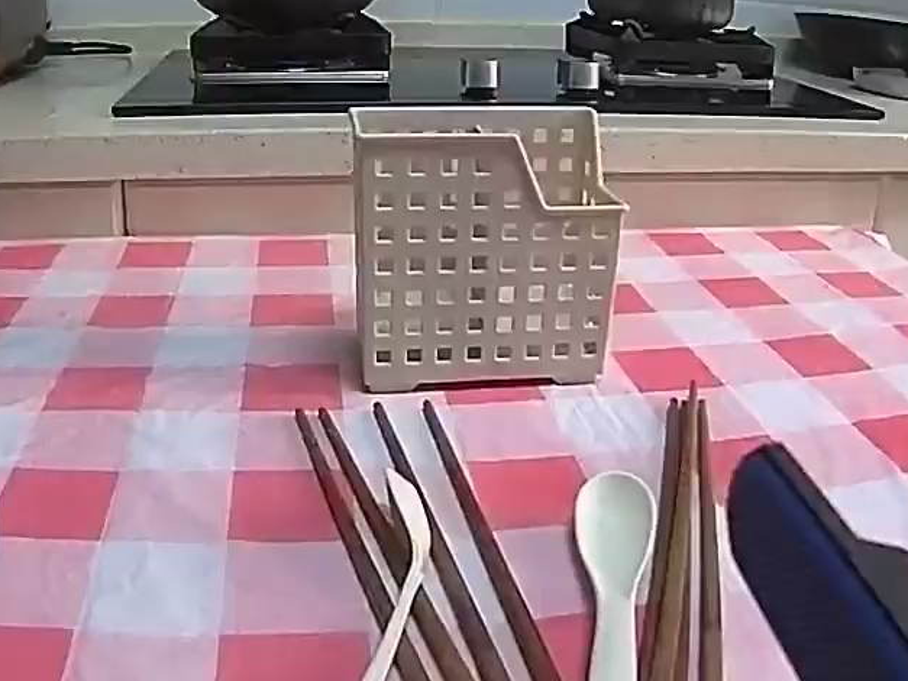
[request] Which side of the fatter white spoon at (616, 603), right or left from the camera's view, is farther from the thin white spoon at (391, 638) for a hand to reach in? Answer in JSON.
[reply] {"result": "right"}
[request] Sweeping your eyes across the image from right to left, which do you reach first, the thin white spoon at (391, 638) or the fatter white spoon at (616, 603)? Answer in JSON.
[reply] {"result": "the fatter white spoon"}
